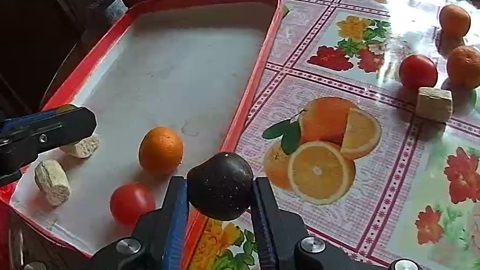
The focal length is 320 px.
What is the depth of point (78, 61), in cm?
48.3
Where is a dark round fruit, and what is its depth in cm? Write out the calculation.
Position in the image: (218, 185)
Opposite edges: (220, 152), (220, 220)
Apparent size = 220 − 152 = 68 px
Real size ≈ 2.7 cm
Distance = focal length × real size ÷ apparent size = 320 × 2.7 ÷ 68 = 12.7 cm
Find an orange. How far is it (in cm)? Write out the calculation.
Position in the image: (161, 146)
Opposite edges: (160, 126), (160, 173)
Apparent size = 173 − 126 = 47 px
Real size ≈ 3.3 cm
Distance = focal length × real size ÷ apparent size = 320 × 3.3 ÷ 47 = 22.5 cm
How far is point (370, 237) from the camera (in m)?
0.16
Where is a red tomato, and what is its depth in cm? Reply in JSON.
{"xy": [133, 199], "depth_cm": 19.3}
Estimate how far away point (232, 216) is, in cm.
12.1
